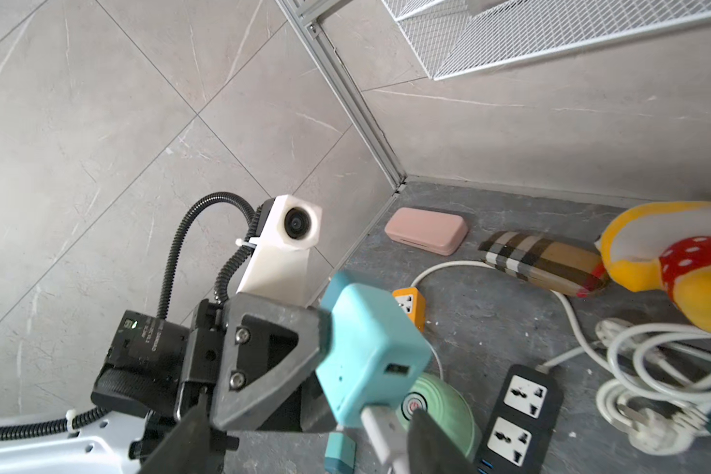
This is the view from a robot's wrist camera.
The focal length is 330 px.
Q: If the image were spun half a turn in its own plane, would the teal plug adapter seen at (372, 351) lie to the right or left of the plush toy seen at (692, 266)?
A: Right
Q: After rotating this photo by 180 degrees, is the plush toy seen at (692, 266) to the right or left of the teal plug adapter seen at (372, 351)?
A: Left
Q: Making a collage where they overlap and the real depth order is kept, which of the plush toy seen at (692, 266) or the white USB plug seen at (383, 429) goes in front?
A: The white USB plug
